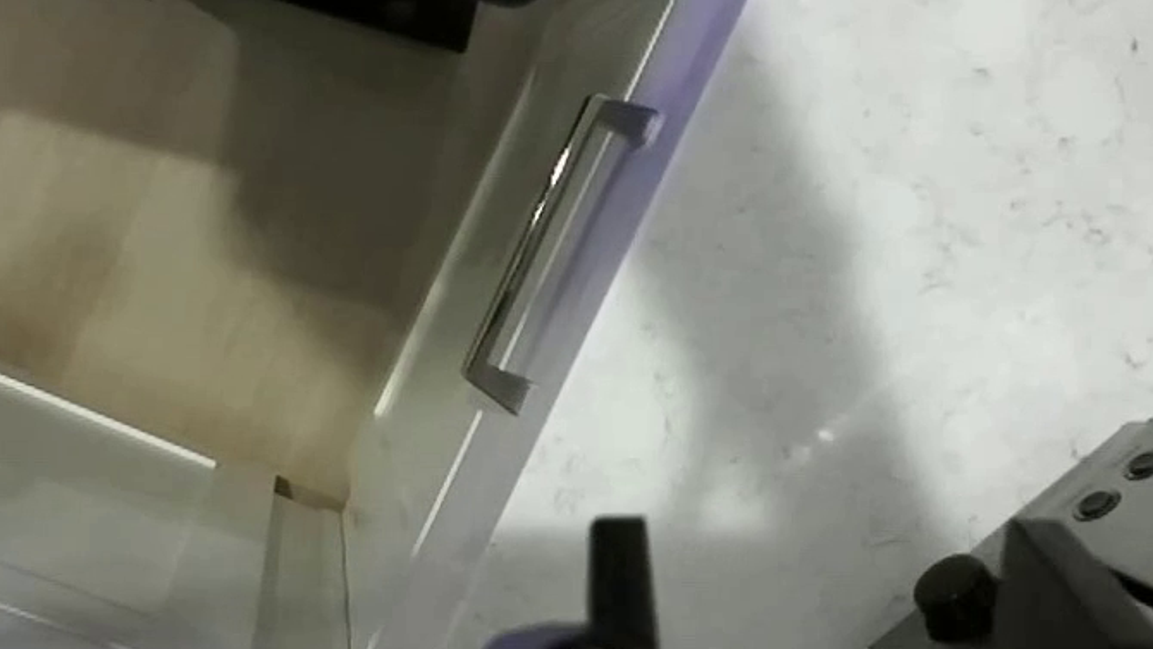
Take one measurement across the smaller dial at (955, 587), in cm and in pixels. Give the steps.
Real size ~ 2.9 cm
Edges: (955, 555), (955, 644)
Size in the image = 644 - 555 = 89 px
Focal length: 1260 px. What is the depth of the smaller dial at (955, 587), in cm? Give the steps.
Depth = focal length * real size / size in the image = 1260 * 2.9 / 89 = 41.1 cm
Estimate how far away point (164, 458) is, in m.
1.113
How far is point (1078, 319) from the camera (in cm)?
46.1
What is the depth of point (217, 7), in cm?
125.2
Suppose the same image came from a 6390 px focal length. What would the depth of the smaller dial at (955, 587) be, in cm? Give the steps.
Depth = focal length * real size / size in the image = 6390 * 2.9 / 89 = 208.2 cm
